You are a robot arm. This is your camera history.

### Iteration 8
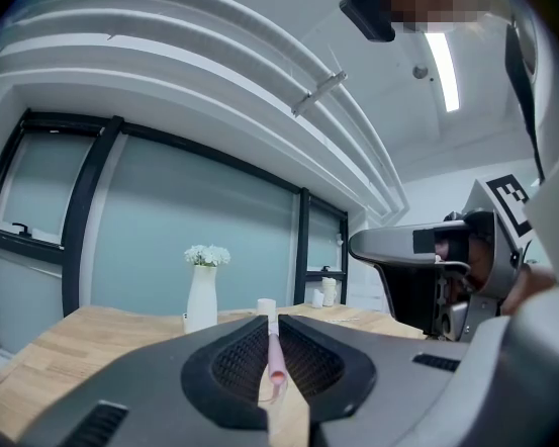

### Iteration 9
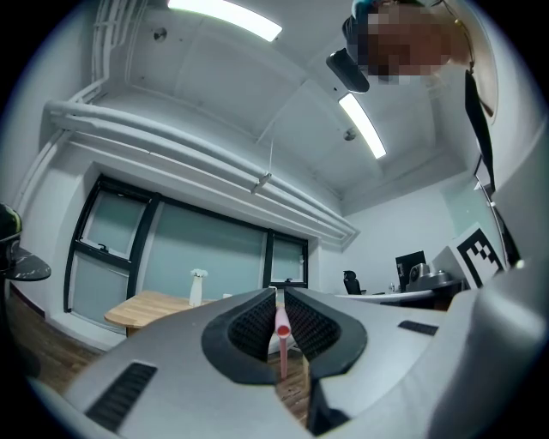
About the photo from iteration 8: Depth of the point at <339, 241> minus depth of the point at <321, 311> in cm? 120.5
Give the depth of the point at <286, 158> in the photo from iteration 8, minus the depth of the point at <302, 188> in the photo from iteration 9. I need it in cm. -124.4
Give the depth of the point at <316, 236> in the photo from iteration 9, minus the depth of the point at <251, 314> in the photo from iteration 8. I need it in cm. 170.4
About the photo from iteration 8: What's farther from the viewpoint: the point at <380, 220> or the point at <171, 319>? point at <380, 220>
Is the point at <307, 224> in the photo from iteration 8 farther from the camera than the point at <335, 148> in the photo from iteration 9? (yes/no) No
